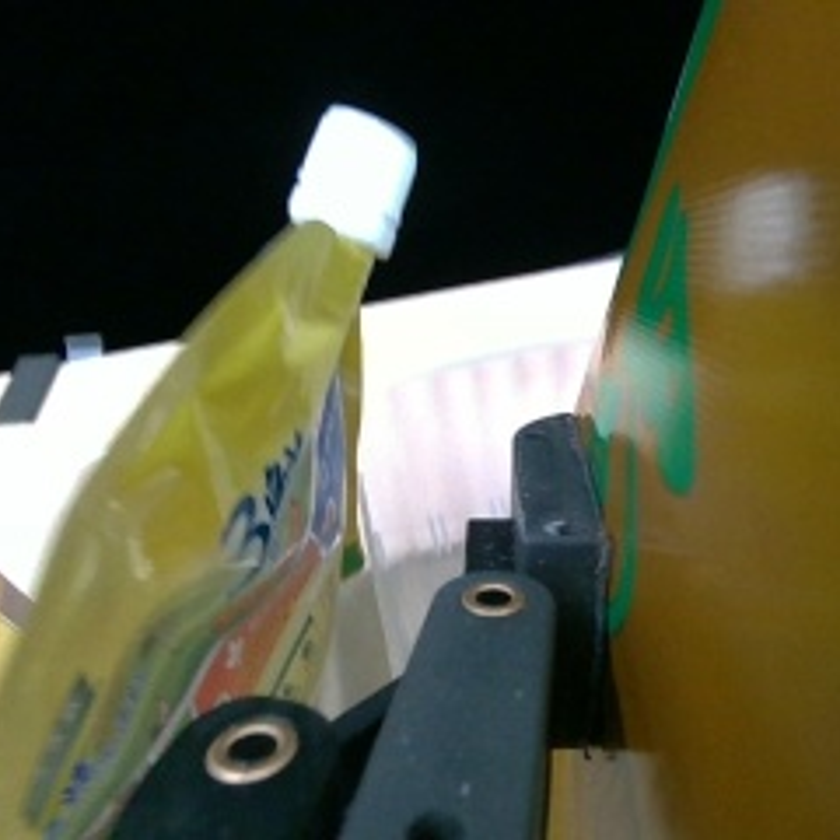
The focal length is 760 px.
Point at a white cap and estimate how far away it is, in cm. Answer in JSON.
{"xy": [355, 169], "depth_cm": 14.3}
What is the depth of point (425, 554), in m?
0.304
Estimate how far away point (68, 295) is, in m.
0.883
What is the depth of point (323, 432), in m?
0.161
